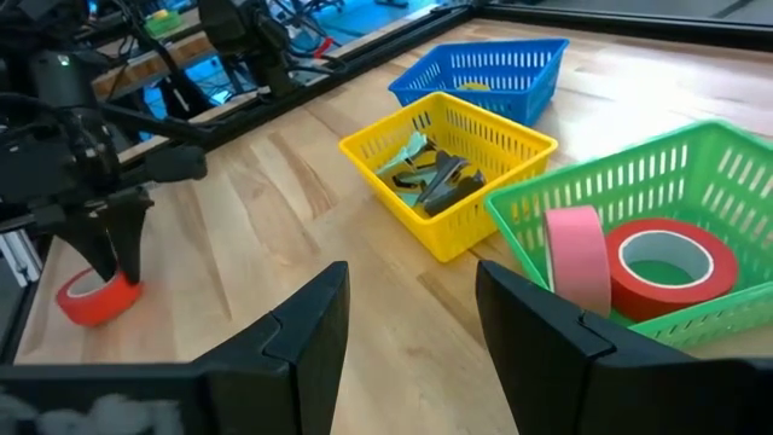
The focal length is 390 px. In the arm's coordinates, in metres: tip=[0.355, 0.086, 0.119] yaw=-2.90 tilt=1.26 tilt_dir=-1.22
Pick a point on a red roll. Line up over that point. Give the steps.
Red roll: pixel (670, 261)
Spot straight below the gripper: below the picture
Error right in the picture ~ 0.120 m
Error up in the picture ~ 0.086 m
Picture right, in the arm's axes = (cos(yaw), sin(yaw)) = (cos(-2.90), sin(-2.90)) = (-0.971, -0.239)
Picture up, in the arm's axes = (-sin(yaw), cos(yaw)) = (0.239, -0.971)
Move = error right * picture right + error up * picture up = 0.120 * (-0.971, -0.239) + 0.086 * (0.239, -0.971) = (-0.096, -0.112) m
New position = tip + move = (0.355, 0.086) + (-0.096, -0.112) = (0.259, -0.026) m
Length of the move = sqrt((-0.096)**2 + (-0.112)**2) = 0.148 m
Lined up already (within 0.02 m)? 0.148 >= 0.02, so no
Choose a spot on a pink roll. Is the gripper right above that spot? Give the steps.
Pink roll: pixel (576, 253)
Spot straight below the gripper: below the picture
Error right in the picture ~ 0.062 m
Error up in the picture ~ 0.069 m
Picture right, in the arm's axes = (cos(yaw), sin(yaw)) = (cos(-2.90), sin(-2.90)) = (-0.971, -0.239)
Picture up, in the arm's axes = (-sin(yaw), cos(yaw)) = (0.239, -0.971)
Move = error right * picture right + error up * picture up = 0.062 * (-0.971, -0.239) + 0.069 * (0.239, -0.971) = (-0.044, -0.082) m
New position = tip + move = (0.355, 0.086) + (-0.044, -0.082) = (0.311, 0.004) m
Length of the move = sqrt((-0.044)**2 + (-0.082)**2) = 0.093 m
Lined up (within 0.02 m)? 0.093 >= 0.02, so no
